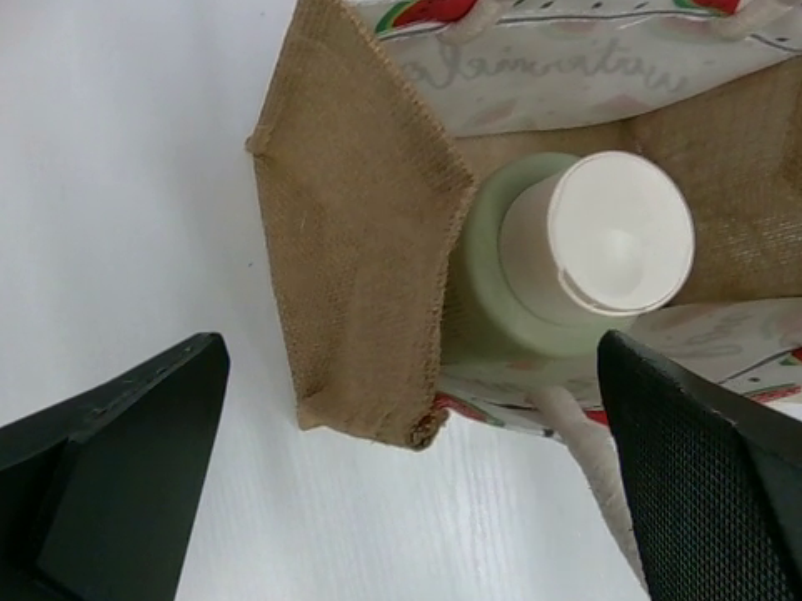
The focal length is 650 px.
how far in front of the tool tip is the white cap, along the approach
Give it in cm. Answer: 4.2 cm
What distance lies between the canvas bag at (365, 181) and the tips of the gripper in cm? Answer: 9.3 cm
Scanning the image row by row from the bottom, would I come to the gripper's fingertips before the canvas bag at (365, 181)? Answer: yes
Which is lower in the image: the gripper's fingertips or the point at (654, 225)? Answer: the gripper's fingertips
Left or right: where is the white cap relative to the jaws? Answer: right
